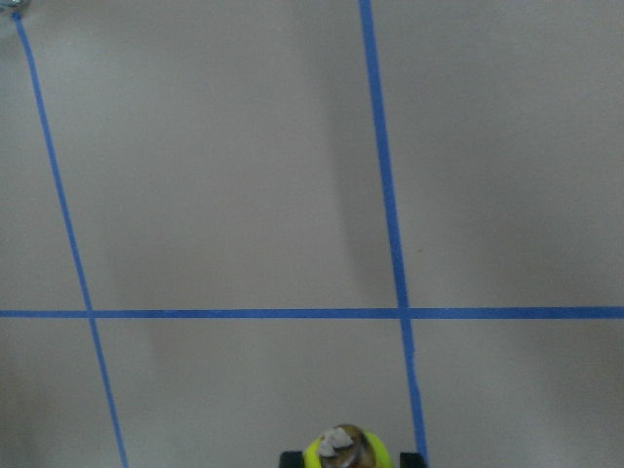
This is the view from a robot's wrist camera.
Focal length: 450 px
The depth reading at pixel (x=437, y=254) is 38.5 cm.
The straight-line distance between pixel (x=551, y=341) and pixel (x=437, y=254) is 11.3 cm.
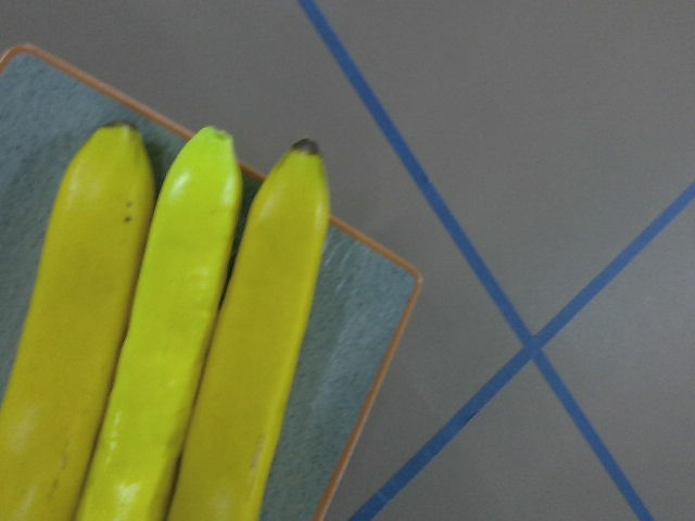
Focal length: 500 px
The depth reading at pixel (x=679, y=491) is 36.9 cm.
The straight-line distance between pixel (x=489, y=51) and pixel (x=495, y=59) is 0.7 cm.
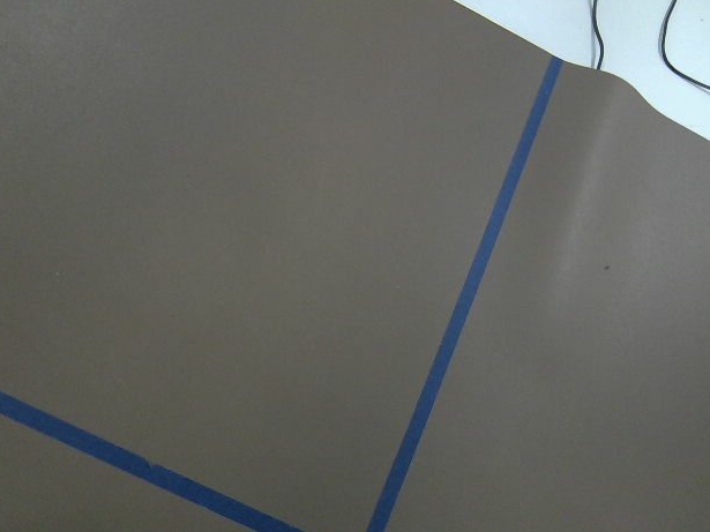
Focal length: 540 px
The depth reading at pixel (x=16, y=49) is 34.4 cm.
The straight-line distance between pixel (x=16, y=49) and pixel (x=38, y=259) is 14.3 cm.
